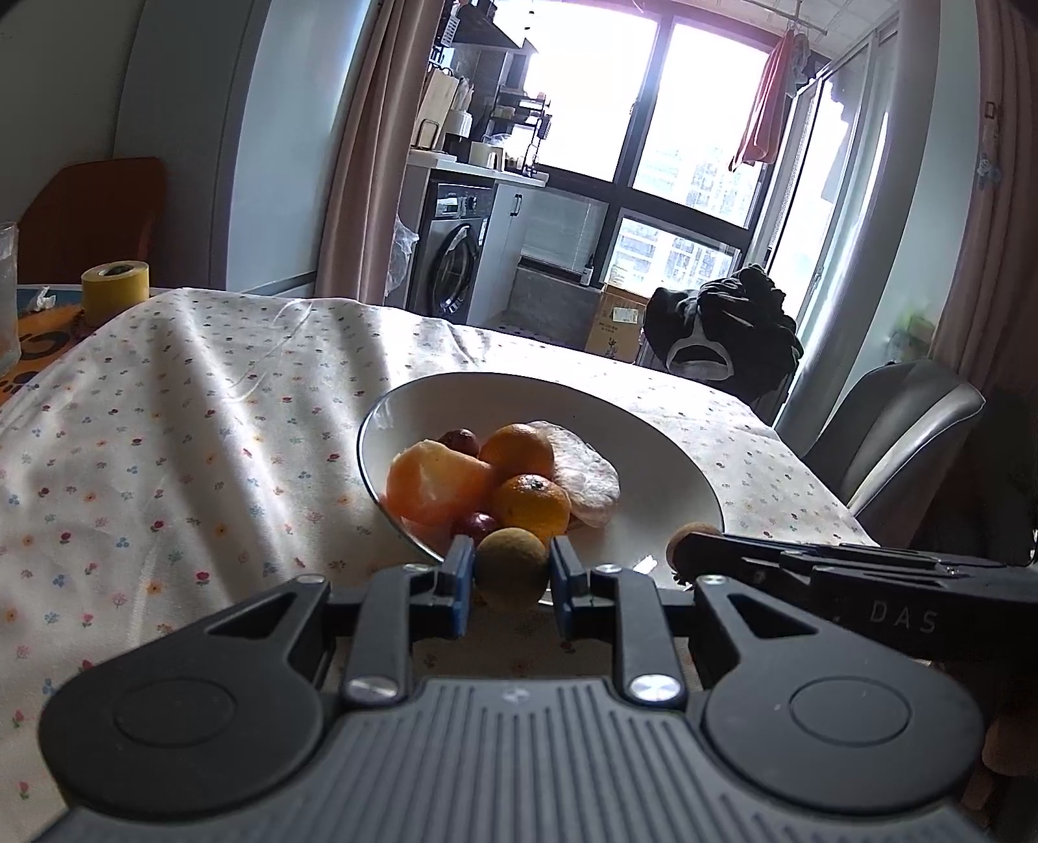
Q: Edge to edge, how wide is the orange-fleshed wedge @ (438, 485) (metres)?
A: 0.035 metres.
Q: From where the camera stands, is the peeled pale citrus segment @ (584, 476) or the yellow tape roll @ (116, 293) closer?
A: The peeled pale citrus segment.
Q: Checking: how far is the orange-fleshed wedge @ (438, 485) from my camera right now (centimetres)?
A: 20.4 centimetres.
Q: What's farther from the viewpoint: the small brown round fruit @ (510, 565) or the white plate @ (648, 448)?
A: The white plate.
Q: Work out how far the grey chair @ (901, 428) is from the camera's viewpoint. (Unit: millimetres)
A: 854 millimetres.
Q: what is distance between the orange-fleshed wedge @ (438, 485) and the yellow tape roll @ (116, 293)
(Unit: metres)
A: 0.403 metres.
